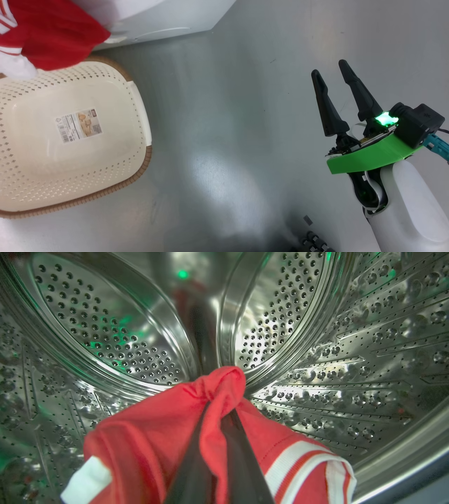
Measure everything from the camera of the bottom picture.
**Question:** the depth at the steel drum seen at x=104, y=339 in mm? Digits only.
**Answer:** 318

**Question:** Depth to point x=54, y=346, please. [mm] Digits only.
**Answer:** 281

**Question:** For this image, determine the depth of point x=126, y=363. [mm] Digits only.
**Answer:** 347

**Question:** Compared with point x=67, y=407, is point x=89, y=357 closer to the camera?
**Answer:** no

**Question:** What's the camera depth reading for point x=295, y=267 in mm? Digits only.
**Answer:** 285

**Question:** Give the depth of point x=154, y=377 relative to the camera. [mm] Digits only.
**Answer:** 370

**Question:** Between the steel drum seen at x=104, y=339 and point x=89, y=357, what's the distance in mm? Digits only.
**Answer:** 47

